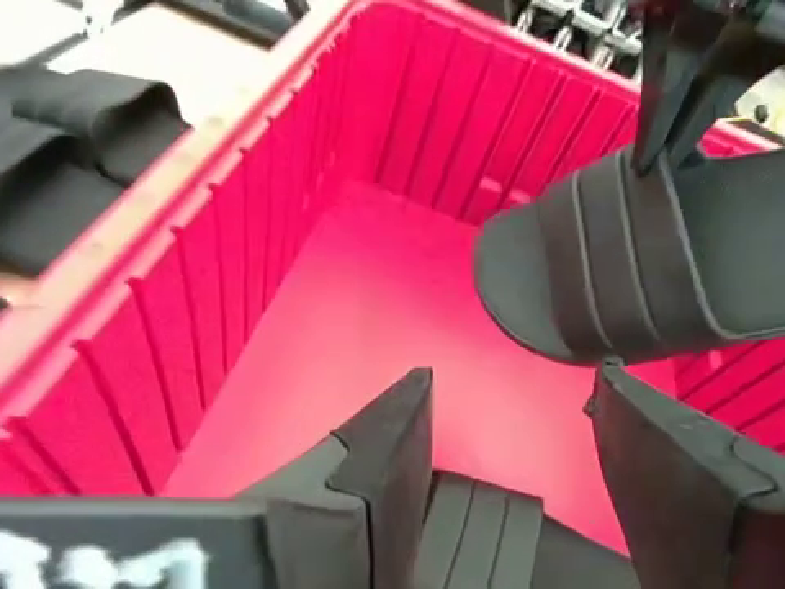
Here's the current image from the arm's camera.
Query: Euclidean distance, fingertips → the bin at (252, 295)?
1: 152.3 centimeters
2: 69.4 centimeters
3: 31.6 centimeters
Result: 3: 31.6 centimeters
